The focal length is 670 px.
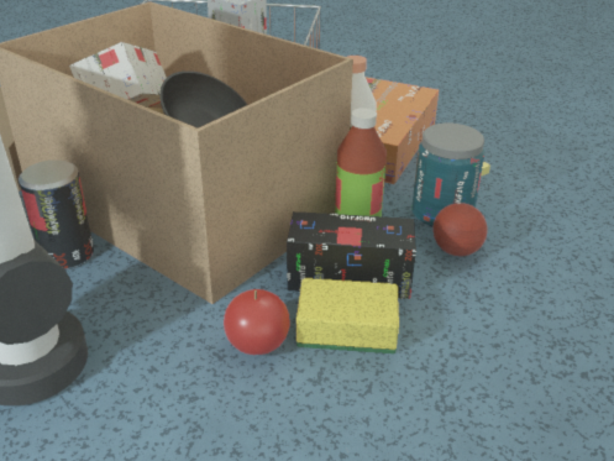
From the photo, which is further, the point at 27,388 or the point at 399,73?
the point at 399,73

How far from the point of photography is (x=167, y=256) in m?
0.790

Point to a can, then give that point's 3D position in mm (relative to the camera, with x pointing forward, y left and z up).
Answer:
(57, 211), at (771, 288, 21)

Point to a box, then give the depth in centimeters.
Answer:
(351, 250), 75.1 centimeters

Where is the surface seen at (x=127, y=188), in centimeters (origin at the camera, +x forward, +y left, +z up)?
(77.9, 20.9, 4.9)

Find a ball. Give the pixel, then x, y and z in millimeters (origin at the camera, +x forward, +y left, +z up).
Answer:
[460, 229], at (810, -185, 2)

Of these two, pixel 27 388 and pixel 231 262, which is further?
pixel 231 262

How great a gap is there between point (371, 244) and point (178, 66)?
47.1 centimetres

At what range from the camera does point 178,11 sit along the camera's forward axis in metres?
0.970

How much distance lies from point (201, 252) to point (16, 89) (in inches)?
13.56

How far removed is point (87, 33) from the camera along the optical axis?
93.8cm

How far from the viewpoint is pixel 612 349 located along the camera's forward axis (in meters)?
0.720

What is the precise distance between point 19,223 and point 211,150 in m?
0.194

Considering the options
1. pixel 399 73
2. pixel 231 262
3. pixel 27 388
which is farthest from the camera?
pixel 399 73

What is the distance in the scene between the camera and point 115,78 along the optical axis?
2.772 feet

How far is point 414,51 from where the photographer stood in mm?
1472

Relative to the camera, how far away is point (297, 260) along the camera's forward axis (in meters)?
0.765

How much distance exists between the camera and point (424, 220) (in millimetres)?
902

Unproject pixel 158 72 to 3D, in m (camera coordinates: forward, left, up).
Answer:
(0.932, 0.208, 0.222)

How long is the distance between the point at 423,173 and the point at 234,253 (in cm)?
27.6

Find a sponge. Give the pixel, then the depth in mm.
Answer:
[347, 315], 698 mm
